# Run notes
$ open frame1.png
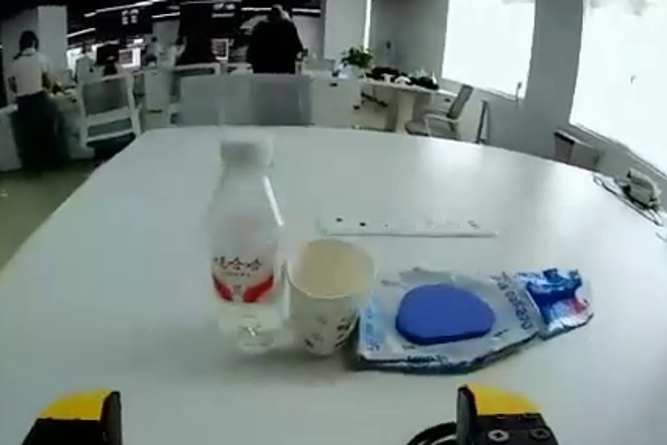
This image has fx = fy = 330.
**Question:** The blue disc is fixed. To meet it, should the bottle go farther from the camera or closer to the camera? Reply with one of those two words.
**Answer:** farther

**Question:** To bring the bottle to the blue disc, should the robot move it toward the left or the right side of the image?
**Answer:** right

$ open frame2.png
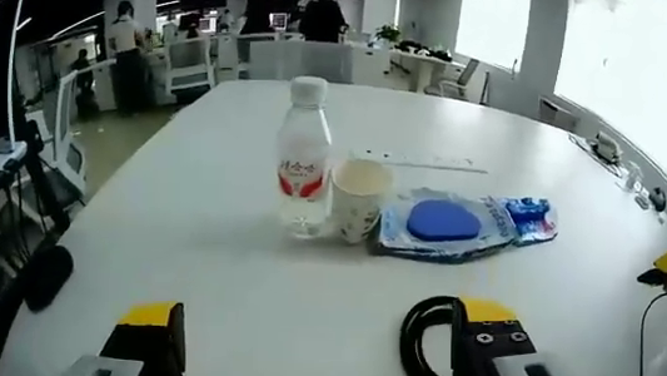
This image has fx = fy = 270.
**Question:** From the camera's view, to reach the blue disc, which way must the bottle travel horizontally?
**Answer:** right

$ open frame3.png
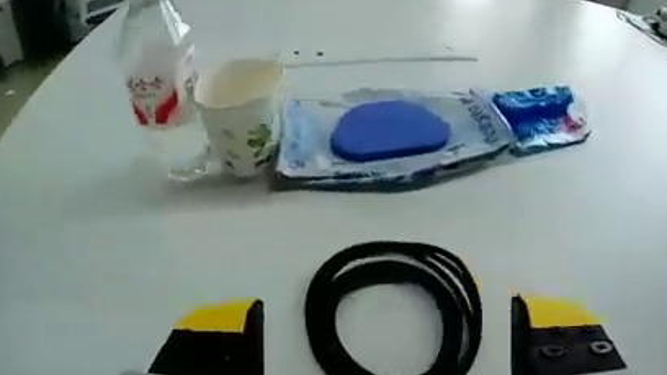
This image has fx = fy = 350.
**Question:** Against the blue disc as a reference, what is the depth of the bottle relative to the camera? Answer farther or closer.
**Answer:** closer

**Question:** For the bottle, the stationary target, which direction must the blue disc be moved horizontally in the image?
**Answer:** left

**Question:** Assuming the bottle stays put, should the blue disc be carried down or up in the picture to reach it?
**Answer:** up

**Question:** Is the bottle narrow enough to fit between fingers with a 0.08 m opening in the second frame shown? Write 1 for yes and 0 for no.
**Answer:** 1

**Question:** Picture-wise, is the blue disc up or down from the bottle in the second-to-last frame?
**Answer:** down

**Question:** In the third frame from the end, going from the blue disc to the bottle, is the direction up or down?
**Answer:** up

